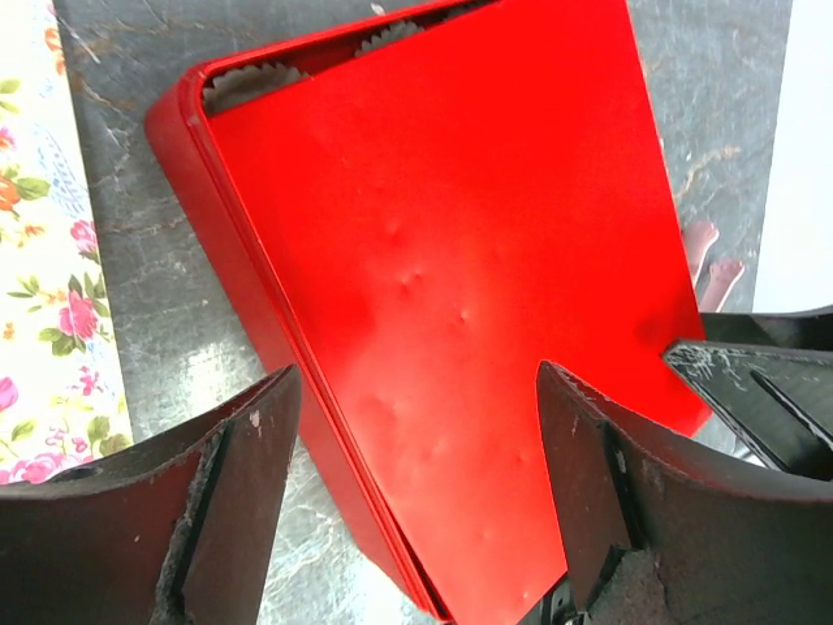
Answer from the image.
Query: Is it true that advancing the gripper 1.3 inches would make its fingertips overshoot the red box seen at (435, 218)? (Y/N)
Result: N
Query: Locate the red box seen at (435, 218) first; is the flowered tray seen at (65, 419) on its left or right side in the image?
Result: left
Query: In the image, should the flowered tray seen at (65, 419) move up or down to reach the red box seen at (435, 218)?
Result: up
